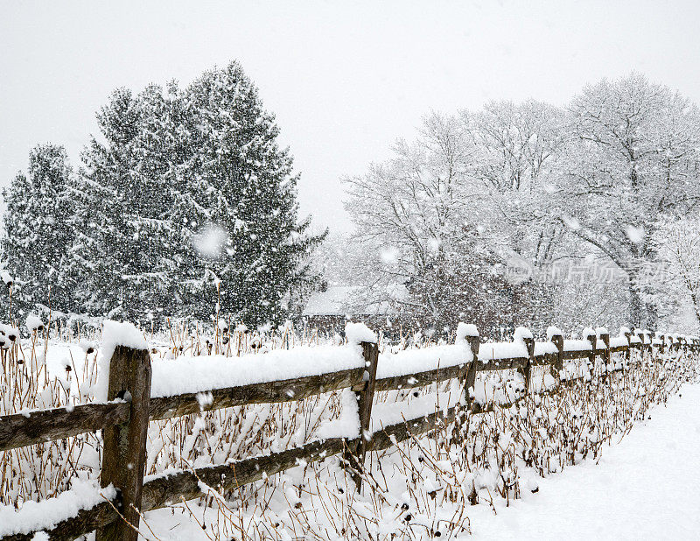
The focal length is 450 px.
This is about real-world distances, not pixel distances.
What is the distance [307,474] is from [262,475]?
0.91 meters

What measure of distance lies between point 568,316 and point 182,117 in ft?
81.0

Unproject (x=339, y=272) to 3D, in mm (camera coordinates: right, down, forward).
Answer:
(-573, 125, 25656)

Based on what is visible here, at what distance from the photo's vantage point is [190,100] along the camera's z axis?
25.8 m

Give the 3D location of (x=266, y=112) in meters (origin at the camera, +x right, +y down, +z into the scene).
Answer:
(-4.18, -7.91, 22.56)

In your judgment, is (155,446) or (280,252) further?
(280,252)

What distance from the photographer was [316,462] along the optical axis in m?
3.28

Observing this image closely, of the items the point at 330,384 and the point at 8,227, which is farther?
the point at 8,227

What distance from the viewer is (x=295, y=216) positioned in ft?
76.1

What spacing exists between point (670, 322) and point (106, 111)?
107 feet

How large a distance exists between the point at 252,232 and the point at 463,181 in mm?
10747

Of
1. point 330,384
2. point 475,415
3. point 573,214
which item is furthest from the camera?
point 573,214

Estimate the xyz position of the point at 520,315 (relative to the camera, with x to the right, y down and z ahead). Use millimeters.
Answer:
(7876, 2085, 20859)

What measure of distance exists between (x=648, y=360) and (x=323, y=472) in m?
7.54

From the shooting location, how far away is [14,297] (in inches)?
899

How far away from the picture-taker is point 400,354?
3498mm

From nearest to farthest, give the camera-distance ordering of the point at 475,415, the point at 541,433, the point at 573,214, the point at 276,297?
the point at 541,433 → the point at 475,415 → the point at 276,297 → the point at 573,214

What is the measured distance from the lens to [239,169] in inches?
838

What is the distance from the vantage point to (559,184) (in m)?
24.2

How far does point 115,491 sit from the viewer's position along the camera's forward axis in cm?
181

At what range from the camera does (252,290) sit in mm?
19875

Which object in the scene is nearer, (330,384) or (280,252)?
(330,384)

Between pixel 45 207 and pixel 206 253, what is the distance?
1185 cm
